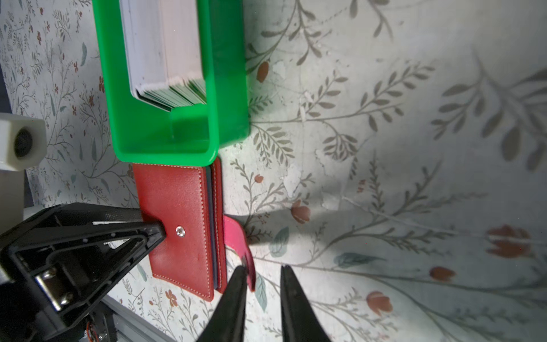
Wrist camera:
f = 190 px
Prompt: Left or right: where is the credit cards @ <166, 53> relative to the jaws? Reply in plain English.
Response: Relative to the gripper, the credit cards @ <166, 53> is on the left.

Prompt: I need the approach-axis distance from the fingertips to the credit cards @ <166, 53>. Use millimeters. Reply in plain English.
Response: Measured along the approach axis, the fingertips are short of the credit cards @ <166, 53> by 35 millimeters.

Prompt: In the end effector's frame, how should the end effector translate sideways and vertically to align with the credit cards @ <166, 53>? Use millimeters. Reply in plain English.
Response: The sideways and vertical offset from the gripper's axis to the credit cards @ <166, 53> is 42 millimeters left and 91 millimeters up.

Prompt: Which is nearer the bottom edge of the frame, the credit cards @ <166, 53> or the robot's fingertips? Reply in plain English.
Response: The robot's fingertips are closer to the bottom edge than the credit cards @ <166, 53>.

